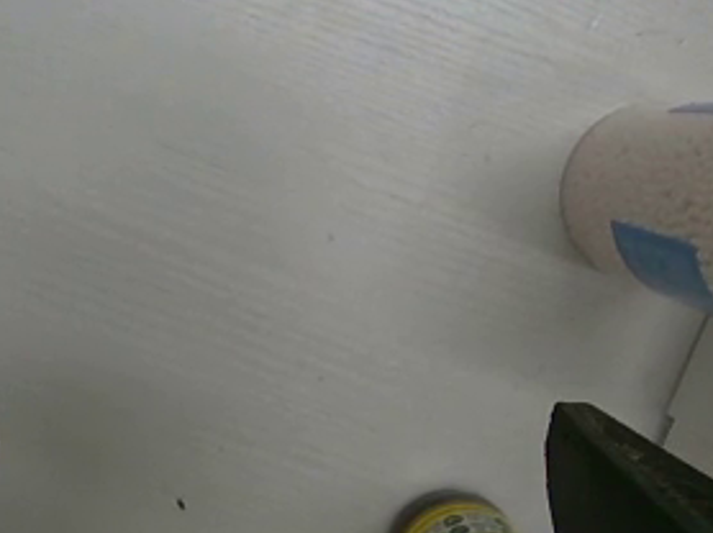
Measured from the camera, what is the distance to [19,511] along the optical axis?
0.325 m

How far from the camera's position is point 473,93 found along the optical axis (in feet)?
1.078

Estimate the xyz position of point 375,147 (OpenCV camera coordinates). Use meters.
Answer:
(0.006, -0.038, 0.326)

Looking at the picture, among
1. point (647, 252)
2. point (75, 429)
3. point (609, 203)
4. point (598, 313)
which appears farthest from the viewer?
point (598, 313)

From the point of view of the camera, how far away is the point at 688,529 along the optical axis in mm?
96

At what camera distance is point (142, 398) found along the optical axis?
326mm

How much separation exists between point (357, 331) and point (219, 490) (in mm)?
71

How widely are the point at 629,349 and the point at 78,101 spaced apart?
20.1 cm

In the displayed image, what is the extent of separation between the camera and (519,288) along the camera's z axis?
341 millimetres

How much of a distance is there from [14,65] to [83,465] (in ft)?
0.426

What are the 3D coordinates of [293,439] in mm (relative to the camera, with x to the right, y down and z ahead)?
(-21, 58, 336)

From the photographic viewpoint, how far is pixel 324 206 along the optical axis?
326 millimetres

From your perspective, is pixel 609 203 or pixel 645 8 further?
pixel 645 8

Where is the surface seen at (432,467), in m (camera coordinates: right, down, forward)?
(0.026, 0.069, 0.345)

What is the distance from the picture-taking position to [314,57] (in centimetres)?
31.9

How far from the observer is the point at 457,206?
13.11 inches

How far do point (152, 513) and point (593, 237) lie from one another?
17.0 centimetres

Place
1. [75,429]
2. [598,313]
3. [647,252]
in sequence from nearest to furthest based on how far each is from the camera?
[647,252]
[75,429]
[598,313]

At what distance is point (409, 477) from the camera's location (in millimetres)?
345

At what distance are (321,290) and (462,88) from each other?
0.079m

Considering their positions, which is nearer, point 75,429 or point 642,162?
point 642,162

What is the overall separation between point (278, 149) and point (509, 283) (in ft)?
0.291
